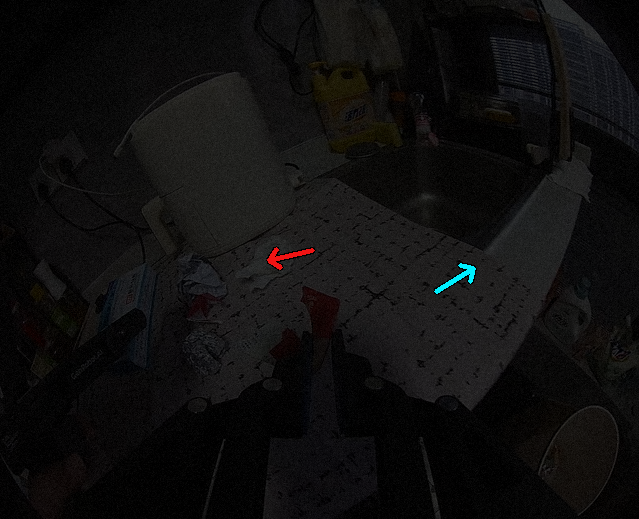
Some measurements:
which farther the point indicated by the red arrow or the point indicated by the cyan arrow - the point indicated by the red arrow
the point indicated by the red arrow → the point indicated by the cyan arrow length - 237 mm
